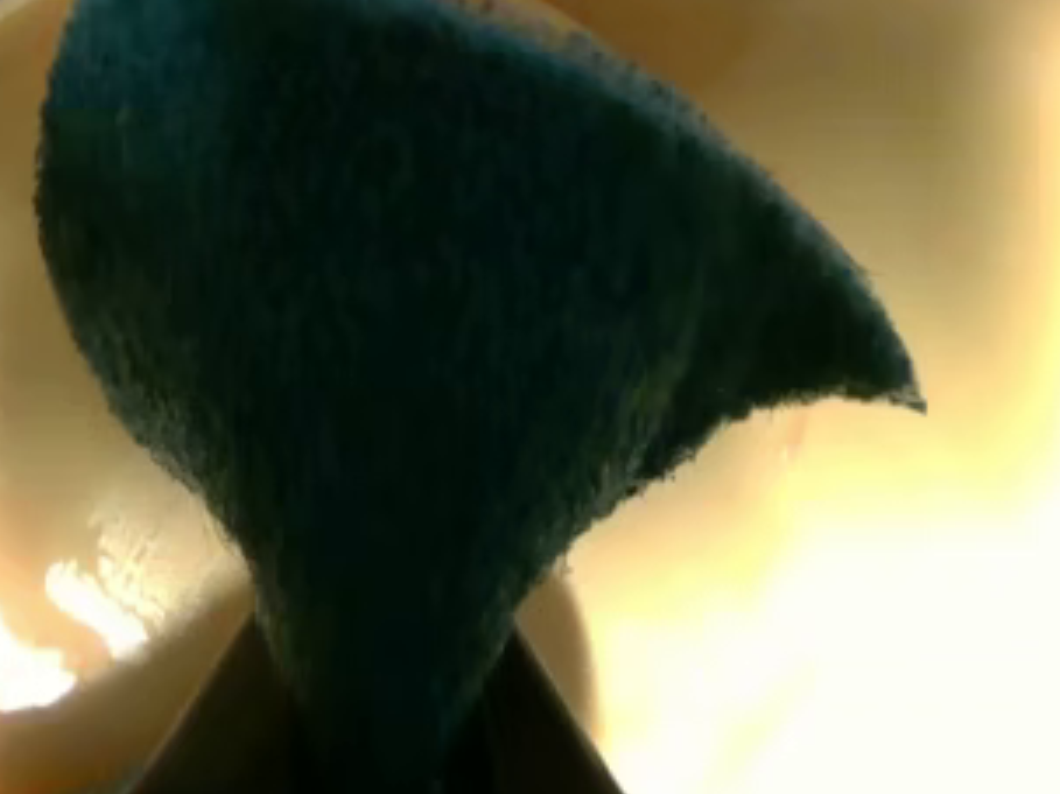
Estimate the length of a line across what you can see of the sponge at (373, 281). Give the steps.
True span ≈ 4.2 cm
Edges: (160, 461), (629, 67)
Span in the image = √((629 − 160)² + (461 − 67)²) = 613 px
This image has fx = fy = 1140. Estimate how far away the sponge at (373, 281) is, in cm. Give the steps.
Distance = focal length × true span ÷ span in the image = 1140 × 4.2 ÷ 613 = 7.8 cm
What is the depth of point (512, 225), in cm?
7.1
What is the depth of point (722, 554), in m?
0.116
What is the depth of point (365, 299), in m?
0.072
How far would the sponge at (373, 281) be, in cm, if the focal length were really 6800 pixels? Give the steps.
Distance = focal length × true span ÷ span in the image = 6800 × 4.2 ÷ 613 = 46.6 cm
